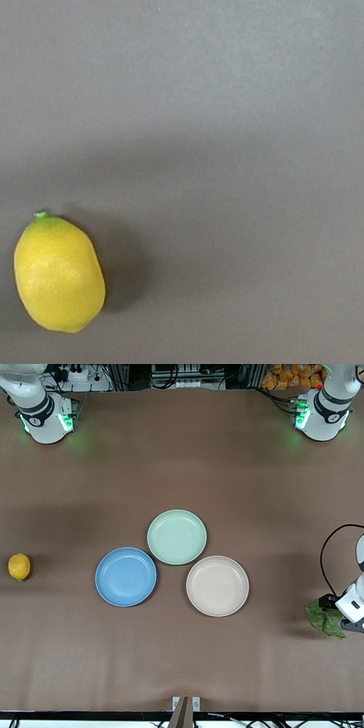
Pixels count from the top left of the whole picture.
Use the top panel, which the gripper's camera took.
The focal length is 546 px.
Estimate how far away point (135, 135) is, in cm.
42.4
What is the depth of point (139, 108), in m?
0.421
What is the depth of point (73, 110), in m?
0.422
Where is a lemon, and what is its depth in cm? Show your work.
Pixel: (61, 274)
Edges: (42, 210), (73, 331)
Span in pixels = sqrt((73 - 42)**2 + (331 - 210)**2) = 125 px
Actual span ~ 9.5 cm
Depth = focal length * actual span / span in pixels = 546 * 9.5 / 125 = 41.5 cm
